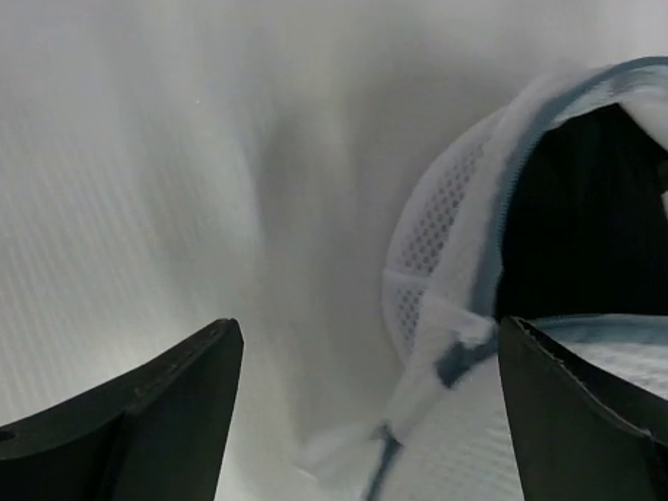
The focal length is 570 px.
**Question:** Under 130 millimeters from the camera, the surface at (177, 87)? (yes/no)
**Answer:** no

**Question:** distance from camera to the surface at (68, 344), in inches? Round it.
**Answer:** 8

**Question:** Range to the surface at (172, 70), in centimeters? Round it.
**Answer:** 19

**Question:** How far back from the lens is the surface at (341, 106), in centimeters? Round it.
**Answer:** 22

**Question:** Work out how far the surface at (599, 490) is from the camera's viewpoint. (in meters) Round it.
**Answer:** 0.08

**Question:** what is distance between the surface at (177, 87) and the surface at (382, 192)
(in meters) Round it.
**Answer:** 0.09

